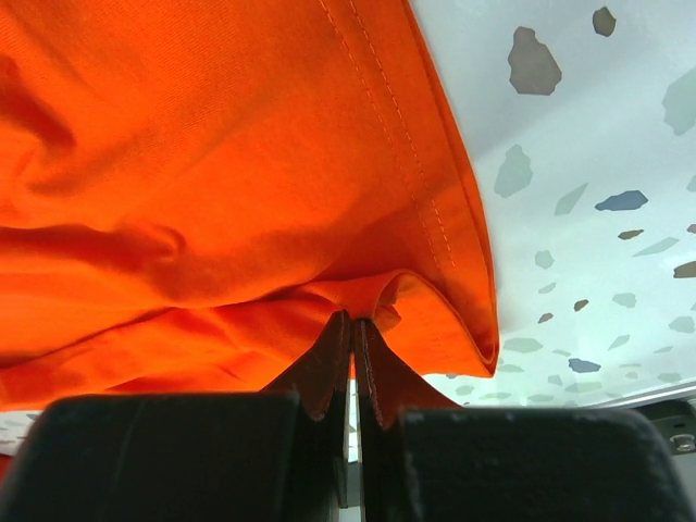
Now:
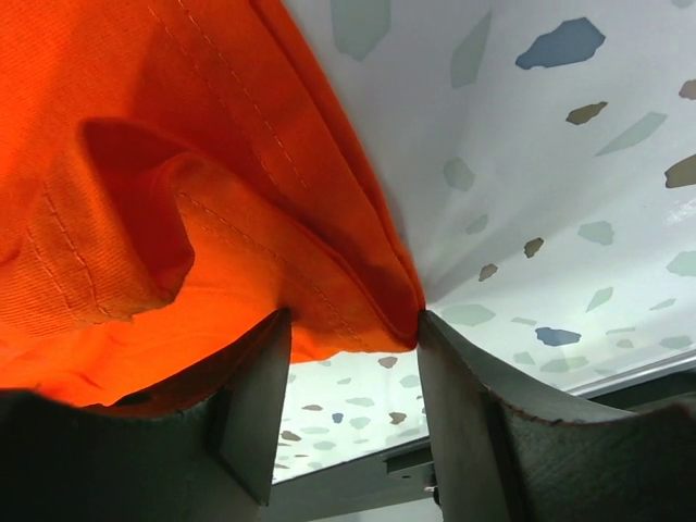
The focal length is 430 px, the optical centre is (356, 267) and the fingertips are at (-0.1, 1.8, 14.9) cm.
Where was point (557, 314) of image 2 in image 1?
[586, 350]
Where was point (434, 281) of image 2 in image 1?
[507, 320]
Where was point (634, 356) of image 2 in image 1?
[637, 385]
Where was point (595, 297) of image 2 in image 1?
[616, 340]
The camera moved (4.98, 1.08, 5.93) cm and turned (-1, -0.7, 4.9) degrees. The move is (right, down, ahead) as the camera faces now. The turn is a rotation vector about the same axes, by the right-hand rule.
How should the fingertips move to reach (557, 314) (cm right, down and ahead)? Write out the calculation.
Match in image 1: (586, 350)
Lens distortion: too large to triangulate
Depth by eye ≈ 15.8 cm
Right of the camera = (x − centre x) × depth / focal length = (557 − 356) × 15.8 / 430 = 7.4 cm
Down from the camera = (y − centre y) × depth / focal length = (314 − 267) × 15.8 / 430 = 1.7 cm
From the fingertips = (right, down, depth) − fingertips = (7.4, 1.7, 15.8) − (-0.1, 1.8, 14.9) = (7.5, -0.1, 0.9) cm
If I closed now, would that point be between the fingertips? no
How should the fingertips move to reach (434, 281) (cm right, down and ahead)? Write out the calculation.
Match in image 1: (507, 320)
Lens distortion: small
With the camera's turn undone = (507, 320) rotated by (1, 0.7, -4.9) degrees = (516, 299)
Parallax in x = 516 − 434 = 82 px
Pixels from centre = 516 − 356 = 160 px
Depth = (focal length × move right − pixels from centre × move ahead) / parallax = (430 × 4.98 − 160 × 5.93) / 82 = (2141.4 − 948.8) / 82 = 1192.6 / 82 = 14.5 cm
Right of the camera = (x − centre x) × depth / focal length = (434 − 356) × 14.5 / 430 = 2.6 cm
Down from the camera = (y − centre y) × depth / focal length = (281 − 267) × 14.5 / 430 = 0.5 cm
From the fingertips = (right, down, depth) − fingertips = (2.6, 0.5, 14.5) − (-0.1, 1.8, 14.9) = (2.7, -1.3, -0.4) cm
If I closed now, would that point be between the fingertips? maybe
